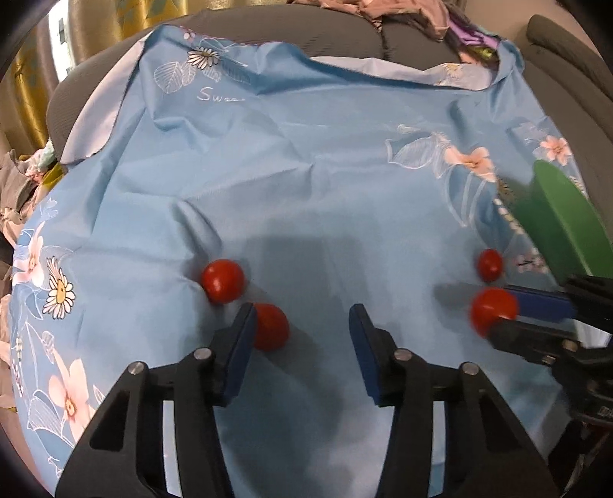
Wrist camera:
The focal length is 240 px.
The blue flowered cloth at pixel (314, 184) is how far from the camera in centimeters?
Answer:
19.2 cm
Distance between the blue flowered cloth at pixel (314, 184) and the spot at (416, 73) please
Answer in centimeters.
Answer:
44.6 cm
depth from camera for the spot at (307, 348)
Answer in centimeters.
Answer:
13.7 cm
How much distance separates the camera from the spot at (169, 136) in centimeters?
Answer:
25.0 cm
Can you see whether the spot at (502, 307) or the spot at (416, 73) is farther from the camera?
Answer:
the spot at (416, 73)
